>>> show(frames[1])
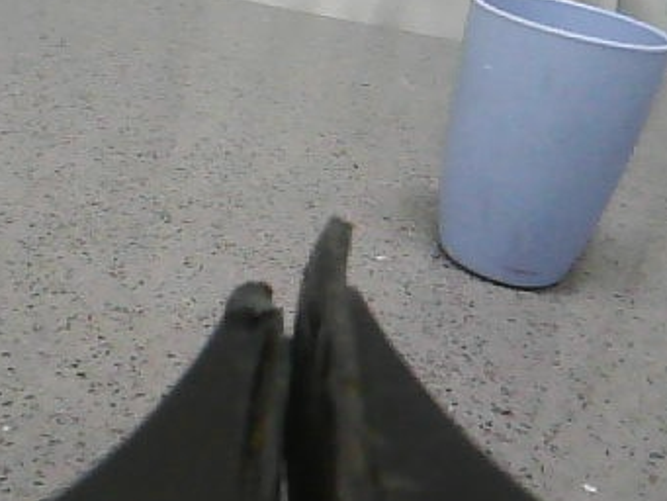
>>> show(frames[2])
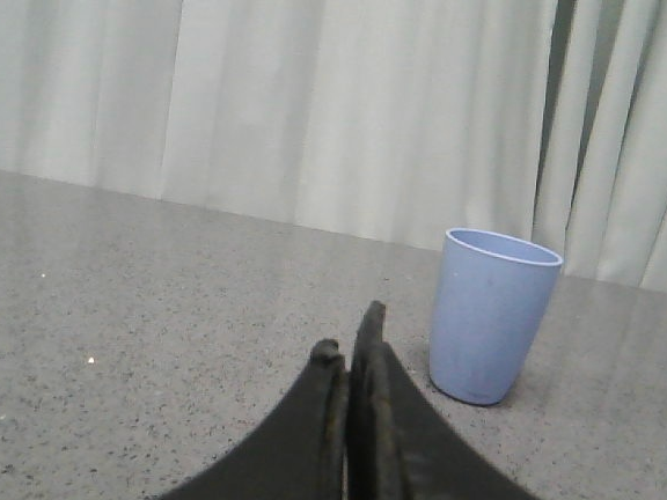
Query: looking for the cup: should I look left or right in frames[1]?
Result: right
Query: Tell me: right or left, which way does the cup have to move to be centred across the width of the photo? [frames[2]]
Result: left
